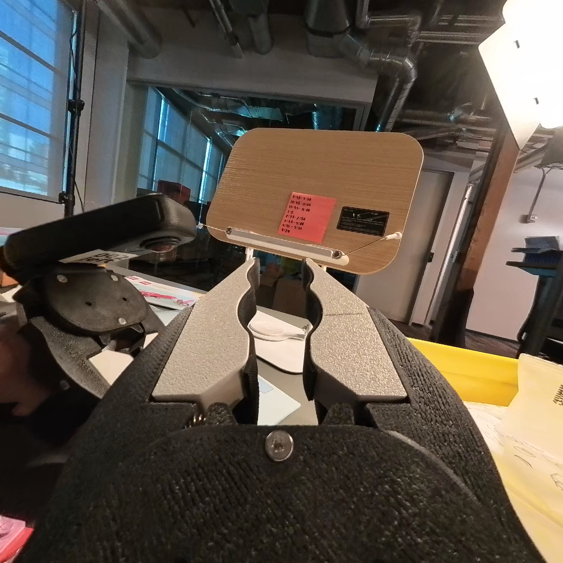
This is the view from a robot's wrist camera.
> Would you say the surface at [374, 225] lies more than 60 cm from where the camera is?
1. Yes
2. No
2.
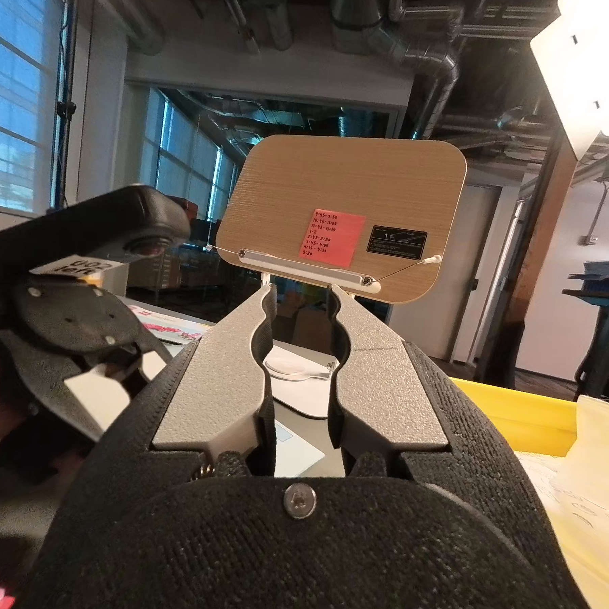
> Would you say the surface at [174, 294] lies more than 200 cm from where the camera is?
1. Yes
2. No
1.
